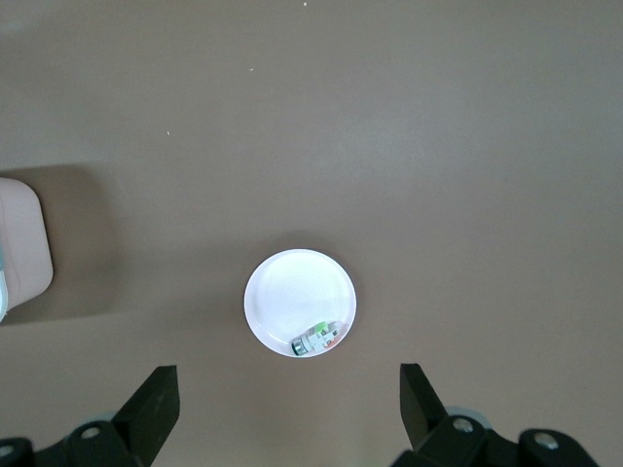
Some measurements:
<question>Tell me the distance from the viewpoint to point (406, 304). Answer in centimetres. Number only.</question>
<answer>63.5</answer>
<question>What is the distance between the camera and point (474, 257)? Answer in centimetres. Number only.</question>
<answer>62.2</answer>
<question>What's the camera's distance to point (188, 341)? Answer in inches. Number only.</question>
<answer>25.5</answer>
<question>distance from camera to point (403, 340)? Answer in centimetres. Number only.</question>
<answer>64.3</answer>
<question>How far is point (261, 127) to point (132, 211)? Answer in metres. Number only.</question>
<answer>0.254</answer>
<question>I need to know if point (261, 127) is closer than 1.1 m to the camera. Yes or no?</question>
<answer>yes</answer>
